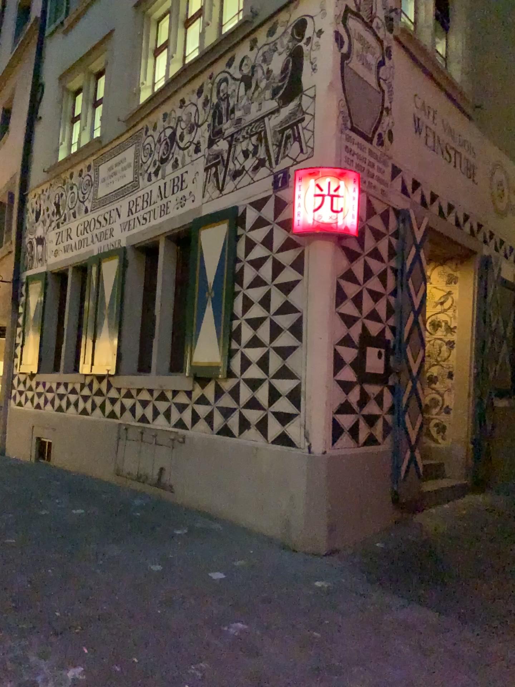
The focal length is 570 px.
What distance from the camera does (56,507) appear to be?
16.3 feet

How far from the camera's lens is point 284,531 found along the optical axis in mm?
4367

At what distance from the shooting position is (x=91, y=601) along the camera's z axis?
3125mm

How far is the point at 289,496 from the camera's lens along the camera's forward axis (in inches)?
172

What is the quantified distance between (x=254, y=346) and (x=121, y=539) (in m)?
1.83

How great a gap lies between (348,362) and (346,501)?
110 centimetres

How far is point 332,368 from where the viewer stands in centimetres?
447

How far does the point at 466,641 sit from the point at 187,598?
1492 mm

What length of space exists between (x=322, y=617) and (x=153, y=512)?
89.8 inches

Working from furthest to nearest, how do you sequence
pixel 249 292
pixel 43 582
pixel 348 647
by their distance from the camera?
pixel 249 292, pixel 43 582, pixel 348 647

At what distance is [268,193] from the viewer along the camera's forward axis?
4.90 meters

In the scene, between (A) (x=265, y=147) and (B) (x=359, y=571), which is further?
(A) (x=265, y=147)

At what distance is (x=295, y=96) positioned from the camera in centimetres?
468

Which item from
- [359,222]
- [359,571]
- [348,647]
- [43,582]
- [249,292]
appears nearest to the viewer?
[348,647]

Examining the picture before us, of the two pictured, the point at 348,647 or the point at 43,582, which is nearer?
the point at 348,647

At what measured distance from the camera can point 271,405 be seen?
15.3 ft

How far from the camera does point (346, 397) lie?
15.0 feet

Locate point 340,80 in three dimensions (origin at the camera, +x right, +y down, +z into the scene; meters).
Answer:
(0.69, -2.09, 4.66)

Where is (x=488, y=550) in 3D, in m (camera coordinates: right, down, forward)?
(1.77, 1.63, 4.34)

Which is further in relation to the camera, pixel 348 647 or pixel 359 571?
pixel 359 571

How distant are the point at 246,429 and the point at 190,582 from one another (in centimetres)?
158

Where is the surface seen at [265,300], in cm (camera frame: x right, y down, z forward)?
(8, -30, 481)

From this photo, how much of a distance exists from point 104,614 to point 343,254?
3.04 metres
